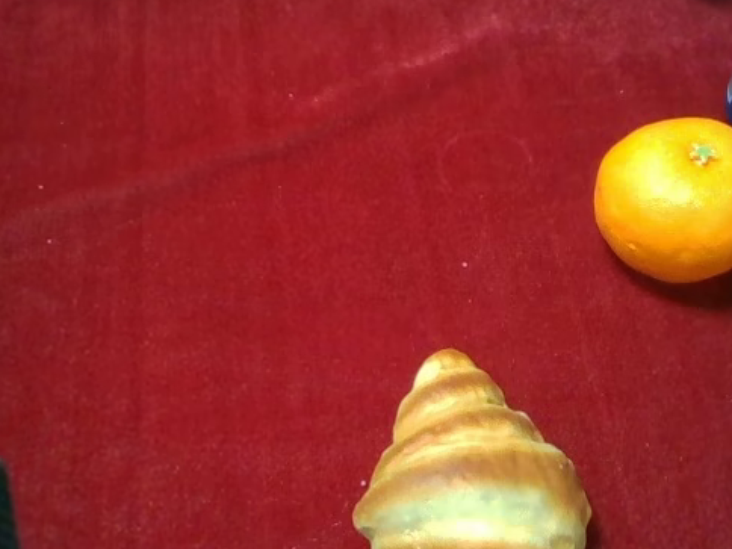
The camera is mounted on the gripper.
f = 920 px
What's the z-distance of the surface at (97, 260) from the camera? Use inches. 17.1 in.
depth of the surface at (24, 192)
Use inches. 17.9 in.
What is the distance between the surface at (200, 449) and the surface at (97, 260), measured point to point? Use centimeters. 11.0 cm.
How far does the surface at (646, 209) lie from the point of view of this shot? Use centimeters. 39.7 cm.
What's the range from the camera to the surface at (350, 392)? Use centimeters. 39.7 cm.
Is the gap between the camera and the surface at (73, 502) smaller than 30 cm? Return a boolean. False
